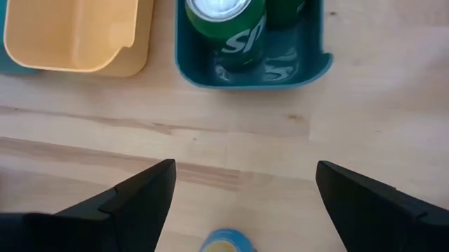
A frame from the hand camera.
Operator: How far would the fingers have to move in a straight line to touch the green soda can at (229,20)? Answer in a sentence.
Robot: The separation between the fingertips and the green soda can at (229,20) measures 11.0 cm.
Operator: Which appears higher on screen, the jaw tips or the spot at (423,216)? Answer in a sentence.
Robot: In the camera image, the jaw tips appear higher than the spot at (423,216).
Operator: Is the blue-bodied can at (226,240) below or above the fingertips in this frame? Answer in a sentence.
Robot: In the frame, the blue-bodied can at (226,240) is below the fingertips.
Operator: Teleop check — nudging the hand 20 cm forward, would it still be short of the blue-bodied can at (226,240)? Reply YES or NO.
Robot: NO
